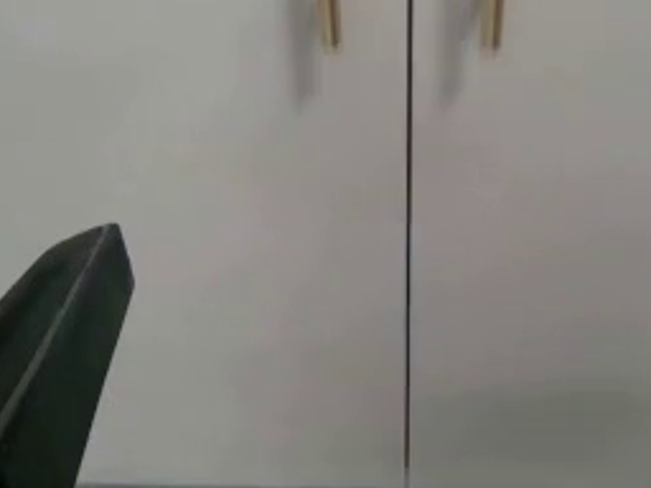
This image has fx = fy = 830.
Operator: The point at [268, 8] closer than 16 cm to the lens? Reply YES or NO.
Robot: NO.
